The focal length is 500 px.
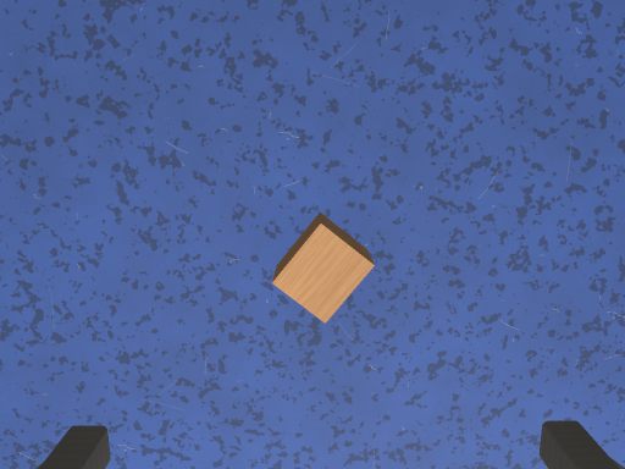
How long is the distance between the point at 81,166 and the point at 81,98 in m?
0.037

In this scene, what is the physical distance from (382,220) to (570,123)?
0.115 metres

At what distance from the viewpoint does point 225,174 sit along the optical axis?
284mm

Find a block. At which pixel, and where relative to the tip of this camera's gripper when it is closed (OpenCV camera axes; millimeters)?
(322, 268), offset (2, -33, 135)

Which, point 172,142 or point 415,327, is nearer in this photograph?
point 172,142

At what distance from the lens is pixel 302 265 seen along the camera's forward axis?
0.846ft

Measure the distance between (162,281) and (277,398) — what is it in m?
0.100

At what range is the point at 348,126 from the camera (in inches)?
10.96

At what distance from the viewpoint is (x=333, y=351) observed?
305mm

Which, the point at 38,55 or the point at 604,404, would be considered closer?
the point at 38,55

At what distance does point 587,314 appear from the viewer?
300 mm

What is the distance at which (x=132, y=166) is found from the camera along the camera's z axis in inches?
11.15

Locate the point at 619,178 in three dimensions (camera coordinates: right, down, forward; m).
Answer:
(0.173, -0.031, 0.284)

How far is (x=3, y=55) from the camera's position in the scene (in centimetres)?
27.1

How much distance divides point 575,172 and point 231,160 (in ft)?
0.634

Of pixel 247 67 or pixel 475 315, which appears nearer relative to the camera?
pixel 247 67

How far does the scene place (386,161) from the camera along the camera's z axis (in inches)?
11.12

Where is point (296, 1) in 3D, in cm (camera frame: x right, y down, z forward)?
(-0.9, -12.2, 26.6)
